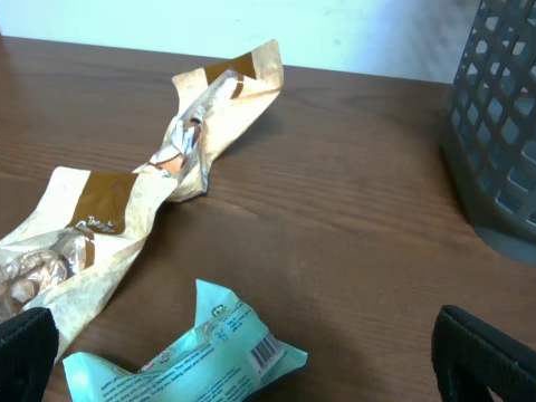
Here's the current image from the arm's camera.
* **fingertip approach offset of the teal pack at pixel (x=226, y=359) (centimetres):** 6
